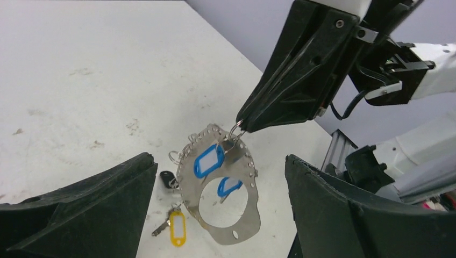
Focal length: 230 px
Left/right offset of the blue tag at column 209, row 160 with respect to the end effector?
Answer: left by 0.4 in
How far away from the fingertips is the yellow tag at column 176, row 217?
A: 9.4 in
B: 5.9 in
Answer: A
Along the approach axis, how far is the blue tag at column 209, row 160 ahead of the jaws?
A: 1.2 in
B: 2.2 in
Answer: A
